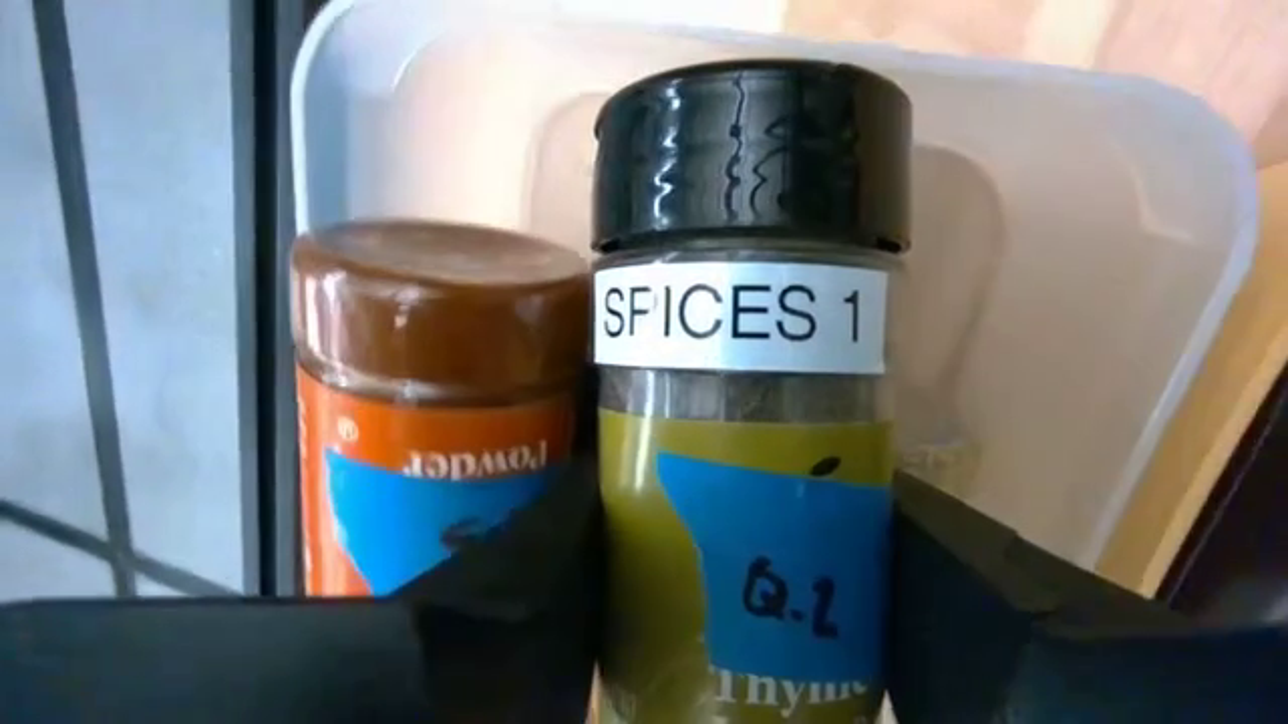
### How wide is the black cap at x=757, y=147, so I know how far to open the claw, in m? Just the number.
0.020

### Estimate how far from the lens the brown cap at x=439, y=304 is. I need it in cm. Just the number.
8.3

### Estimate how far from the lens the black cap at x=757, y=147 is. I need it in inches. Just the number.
2.9

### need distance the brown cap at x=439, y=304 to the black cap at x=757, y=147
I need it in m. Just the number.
0.043

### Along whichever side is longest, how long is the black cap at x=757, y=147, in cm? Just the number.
3.9

